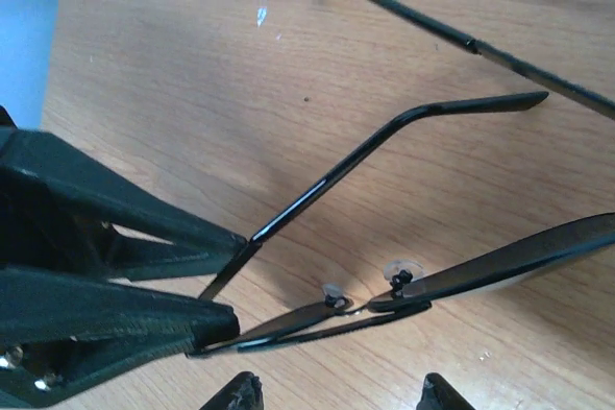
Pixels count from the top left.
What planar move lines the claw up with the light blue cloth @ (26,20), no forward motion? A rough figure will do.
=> 0.26 m left and 0.09 m up in the gripper's frame.
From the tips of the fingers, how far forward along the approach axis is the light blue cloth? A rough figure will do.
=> Still 0.31 m.
